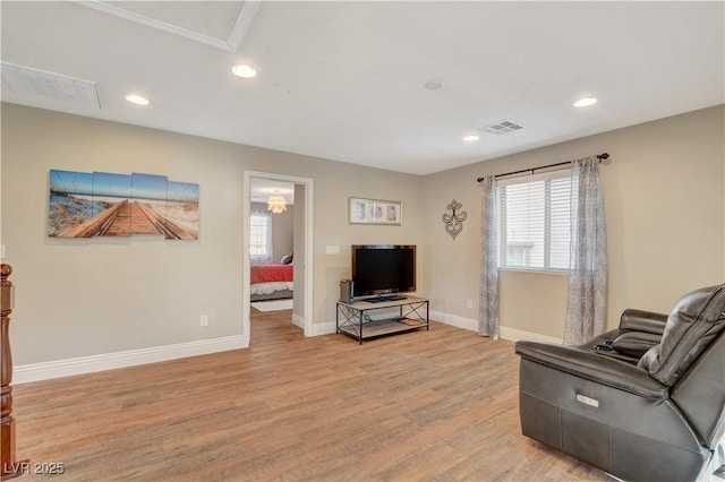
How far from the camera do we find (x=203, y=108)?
3.00 meters

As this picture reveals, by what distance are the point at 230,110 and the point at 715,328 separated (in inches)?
144

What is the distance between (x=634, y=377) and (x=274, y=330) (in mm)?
4238

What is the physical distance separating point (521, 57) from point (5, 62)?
3.51 metres

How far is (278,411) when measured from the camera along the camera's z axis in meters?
2.53

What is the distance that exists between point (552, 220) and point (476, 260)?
1.20 m

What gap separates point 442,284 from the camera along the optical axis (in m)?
5.50

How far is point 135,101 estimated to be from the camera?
287 centimetres

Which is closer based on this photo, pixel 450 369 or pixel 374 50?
pixel 374 50

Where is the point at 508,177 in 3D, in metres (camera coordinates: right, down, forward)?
(2.00, -0.88, 4.51)

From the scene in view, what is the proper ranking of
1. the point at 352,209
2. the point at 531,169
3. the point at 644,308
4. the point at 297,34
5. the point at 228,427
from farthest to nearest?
1. the point at 352,209
2. the point at 531,169
3. the point at 644,308
4. the point at 228,427
5. the point at 297,34

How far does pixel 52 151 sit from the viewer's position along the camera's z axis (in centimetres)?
312

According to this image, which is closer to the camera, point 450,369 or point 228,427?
point 228,427

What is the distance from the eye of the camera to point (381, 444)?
213cm

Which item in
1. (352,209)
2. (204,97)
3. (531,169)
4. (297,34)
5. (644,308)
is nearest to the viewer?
(297,34)

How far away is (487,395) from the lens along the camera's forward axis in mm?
2822

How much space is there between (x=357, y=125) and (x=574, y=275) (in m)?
2.94

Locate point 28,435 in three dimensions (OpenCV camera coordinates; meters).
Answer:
(-2.23, 1.30, 2.20)

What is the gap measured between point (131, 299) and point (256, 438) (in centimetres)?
225

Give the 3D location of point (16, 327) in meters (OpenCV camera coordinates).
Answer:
(-3.15, 0.79, 2.98)

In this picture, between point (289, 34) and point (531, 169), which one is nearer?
point (289, 34)

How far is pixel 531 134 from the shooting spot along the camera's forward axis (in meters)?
3.67

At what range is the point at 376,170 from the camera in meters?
5.33
